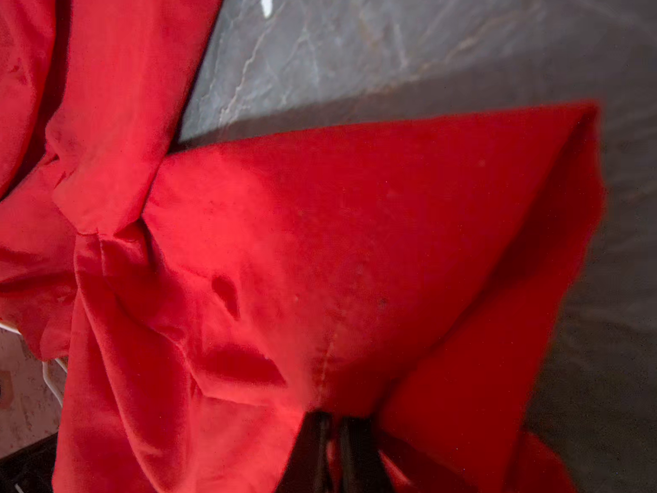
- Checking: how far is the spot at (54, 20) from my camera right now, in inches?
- 6.7 inches from the camera.
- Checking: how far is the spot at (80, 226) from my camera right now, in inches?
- 6.3 inches from the camera.
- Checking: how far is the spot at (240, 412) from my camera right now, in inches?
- 4.5 inches from the camera.
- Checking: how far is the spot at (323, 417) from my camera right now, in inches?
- 3.1 inches from the camera.
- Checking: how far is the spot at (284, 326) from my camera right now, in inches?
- 3.7 inches from the camera.
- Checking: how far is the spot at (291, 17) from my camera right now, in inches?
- 3.2 inches from the camera.
